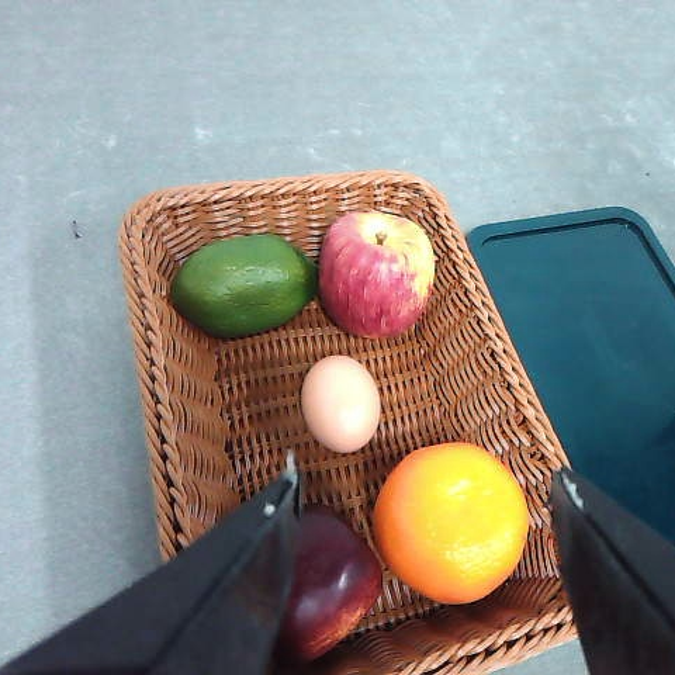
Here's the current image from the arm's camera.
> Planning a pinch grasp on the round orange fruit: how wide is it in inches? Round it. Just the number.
3
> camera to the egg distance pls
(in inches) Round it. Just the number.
14
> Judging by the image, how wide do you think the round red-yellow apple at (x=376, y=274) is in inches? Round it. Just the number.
3
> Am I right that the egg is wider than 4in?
No.
